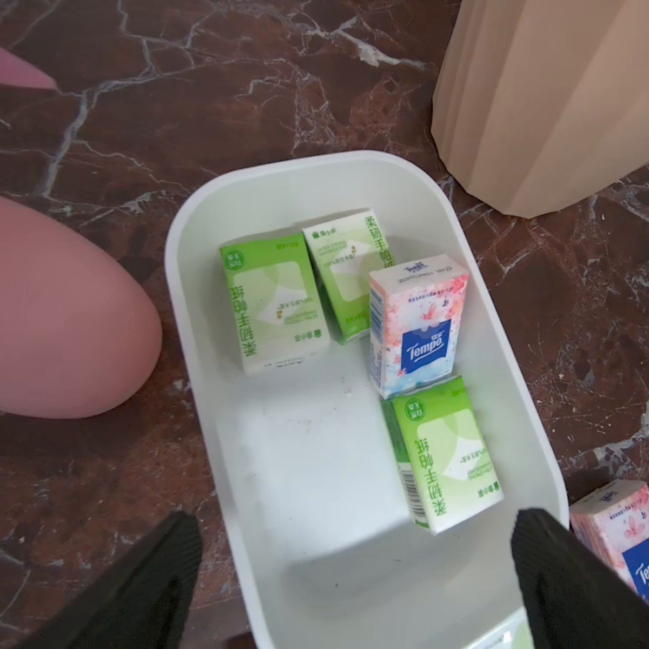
Picture this frame reflected across its horizontal center line. On which side of the green packet at (445, 467), right or left, does the pink packet at (615, 519) land?
Answer:
right
From the camera's angle, does the green packet at (445, 467) head right if it's pushed at the pink packet at (615, 519)?
Answer:
yes
